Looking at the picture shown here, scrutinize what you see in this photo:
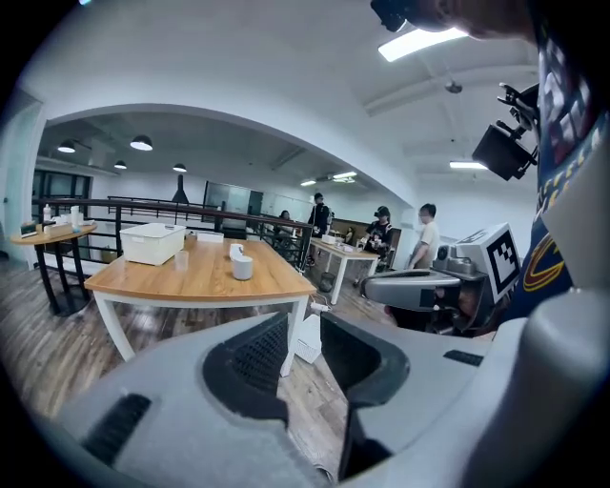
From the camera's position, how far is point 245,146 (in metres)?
4.274

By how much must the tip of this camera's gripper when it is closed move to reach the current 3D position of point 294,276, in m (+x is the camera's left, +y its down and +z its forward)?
(0.062, 0.135, 0.667)

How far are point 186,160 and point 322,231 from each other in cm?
608.0

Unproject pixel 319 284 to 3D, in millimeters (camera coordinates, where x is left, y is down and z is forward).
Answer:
(-251, 701, 2347)

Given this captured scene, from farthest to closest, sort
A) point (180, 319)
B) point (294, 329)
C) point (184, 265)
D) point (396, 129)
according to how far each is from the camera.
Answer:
point (396, 129), point (180, 319), point (294, 329), point (184, 265)

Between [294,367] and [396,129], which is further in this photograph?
[396,129]

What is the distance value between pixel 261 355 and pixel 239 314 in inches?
63.46

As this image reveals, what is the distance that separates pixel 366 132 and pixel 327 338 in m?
3.353

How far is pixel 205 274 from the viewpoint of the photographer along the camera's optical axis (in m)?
0.563

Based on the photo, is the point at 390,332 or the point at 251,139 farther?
the point at 251,139

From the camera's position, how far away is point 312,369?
0.895 metres

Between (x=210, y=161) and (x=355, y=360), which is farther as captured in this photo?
(x=210, y=161)

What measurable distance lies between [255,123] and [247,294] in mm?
1937

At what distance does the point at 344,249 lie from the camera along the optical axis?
74.44 inches

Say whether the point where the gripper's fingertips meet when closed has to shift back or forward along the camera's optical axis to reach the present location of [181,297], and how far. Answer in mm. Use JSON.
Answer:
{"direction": "forward", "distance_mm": 277}

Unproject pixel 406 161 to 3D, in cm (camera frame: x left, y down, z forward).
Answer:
(-275.6, -220.6, 312.1)

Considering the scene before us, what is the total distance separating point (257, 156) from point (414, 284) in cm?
635.5

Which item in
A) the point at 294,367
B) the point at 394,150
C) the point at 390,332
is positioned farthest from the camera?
the point at 394,150

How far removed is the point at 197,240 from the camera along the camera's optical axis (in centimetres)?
101.2

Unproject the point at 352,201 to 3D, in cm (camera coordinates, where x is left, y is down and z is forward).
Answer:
(-188.1, -163.8, 544.8)

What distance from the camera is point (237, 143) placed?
407.6 centimetres

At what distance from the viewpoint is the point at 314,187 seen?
641.9 centimetres

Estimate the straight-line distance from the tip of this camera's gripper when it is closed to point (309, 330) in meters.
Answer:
1.325

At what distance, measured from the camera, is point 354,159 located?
2.237 m

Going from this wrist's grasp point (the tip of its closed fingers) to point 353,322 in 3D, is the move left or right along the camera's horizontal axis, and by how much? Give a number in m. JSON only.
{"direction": "right", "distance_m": 0.023}

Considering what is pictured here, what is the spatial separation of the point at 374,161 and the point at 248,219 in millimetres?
2612

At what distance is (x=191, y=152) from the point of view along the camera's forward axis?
4.275 m
